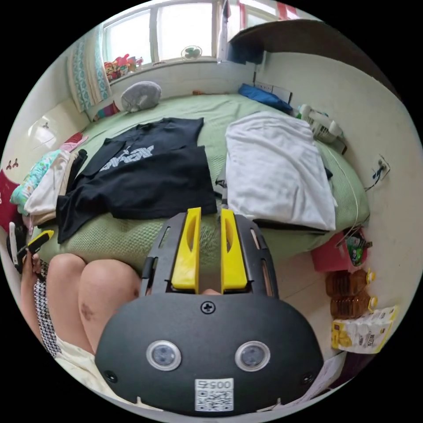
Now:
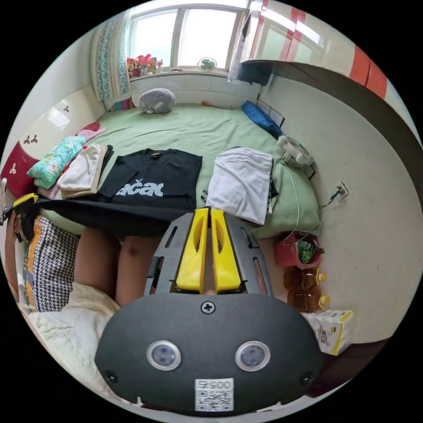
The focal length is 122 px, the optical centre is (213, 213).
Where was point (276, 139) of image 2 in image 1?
[289, 115]
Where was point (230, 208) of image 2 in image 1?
[282, 208]
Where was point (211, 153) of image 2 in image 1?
[217, 129]
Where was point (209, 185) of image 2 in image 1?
[226, 171]
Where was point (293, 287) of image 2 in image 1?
[339, 294]
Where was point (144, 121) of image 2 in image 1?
[128, 119]
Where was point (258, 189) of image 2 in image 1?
[313, 167]
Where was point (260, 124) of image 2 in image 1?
[266, 101]
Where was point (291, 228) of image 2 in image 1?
[352, 223]
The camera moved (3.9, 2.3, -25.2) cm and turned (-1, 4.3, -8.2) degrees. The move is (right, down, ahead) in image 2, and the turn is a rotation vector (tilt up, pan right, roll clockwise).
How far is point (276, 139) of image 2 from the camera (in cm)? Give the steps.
Same point in image 1: (289, 115)
Lens distortion: too large to triangulate
Estimated depth ≈ 91.4 cm
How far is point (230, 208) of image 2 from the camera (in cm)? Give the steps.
Same point in image 1: (282, 208)
Lens distortion: too large to triangulate
Estimated depth ≈ 44.8 cm
